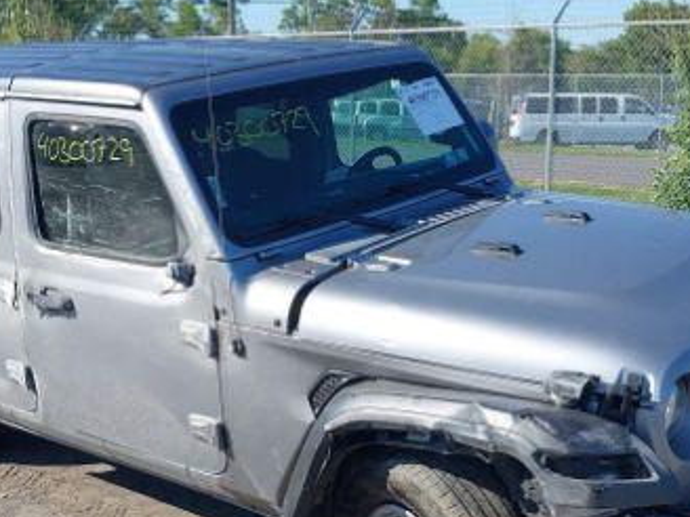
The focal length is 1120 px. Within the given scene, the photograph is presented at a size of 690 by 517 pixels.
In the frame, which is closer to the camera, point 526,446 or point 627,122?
point 526,446

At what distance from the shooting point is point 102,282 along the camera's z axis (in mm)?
4275

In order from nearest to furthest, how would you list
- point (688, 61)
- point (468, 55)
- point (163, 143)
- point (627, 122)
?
1. point (163, 143)
2. point (688, 61)
3. point (627, 122)
4. point (468, 55)

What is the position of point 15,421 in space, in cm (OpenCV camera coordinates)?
(-149, 74, 502)

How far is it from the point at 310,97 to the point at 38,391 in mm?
1699

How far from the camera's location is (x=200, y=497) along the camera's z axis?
5262 millimetres

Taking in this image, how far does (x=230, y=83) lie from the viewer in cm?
431

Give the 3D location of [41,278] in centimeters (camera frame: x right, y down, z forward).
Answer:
(-123, 8, 455)

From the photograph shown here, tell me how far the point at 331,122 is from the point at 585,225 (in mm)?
1108

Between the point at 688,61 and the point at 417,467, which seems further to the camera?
the point at 688,61

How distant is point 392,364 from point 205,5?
59.9 meters

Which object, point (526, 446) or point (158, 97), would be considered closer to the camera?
point (526, 446)

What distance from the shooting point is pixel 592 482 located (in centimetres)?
292

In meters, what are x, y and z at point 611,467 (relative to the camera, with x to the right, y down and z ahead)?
(0.71, 0.56, 2.96)

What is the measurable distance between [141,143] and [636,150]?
55.0 feet

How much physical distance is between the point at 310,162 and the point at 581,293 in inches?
54.1

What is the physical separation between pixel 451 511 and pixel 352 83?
7.04 feet

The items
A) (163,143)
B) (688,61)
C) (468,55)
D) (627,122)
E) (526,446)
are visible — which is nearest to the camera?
(526,446)

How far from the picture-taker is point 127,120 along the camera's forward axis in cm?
417

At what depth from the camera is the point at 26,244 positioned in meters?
4.61

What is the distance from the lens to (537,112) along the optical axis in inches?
885

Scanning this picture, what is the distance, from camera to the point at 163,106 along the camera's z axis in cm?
410

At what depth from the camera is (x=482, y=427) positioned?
306 cm
